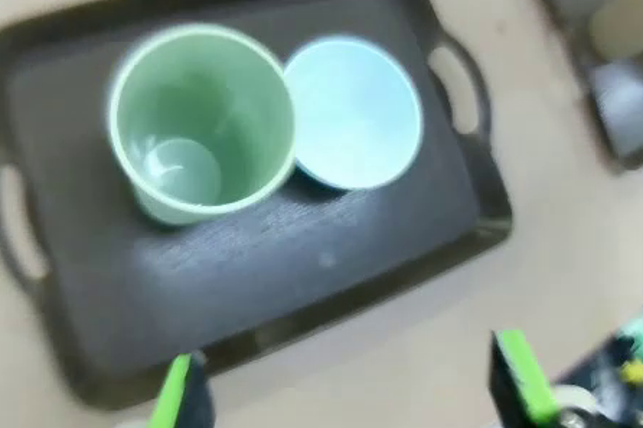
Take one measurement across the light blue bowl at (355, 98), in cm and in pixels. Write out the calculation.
Physical span ≈ 11.4 cm
Edges: (346, 35), (365, 188)
Span in pixels = sqrt((365 - 346)^2 + (188 - 35)^2) = 154 px
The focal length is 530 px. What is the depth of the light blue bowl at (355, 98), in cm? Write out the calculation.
Depth = focal length * physical span / span in pixels = 530 * 11.4 / 154 = 39.2 cm
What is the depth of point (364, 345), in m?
0.402
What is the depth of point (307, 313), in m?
0.379
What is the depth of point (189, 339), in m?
0.353
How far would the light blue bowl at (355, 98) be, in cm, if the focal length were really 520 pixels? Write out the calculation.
Depth = focal length * physical span / span in pixels = 520 * 11.4 / 154 = 38.5 cm
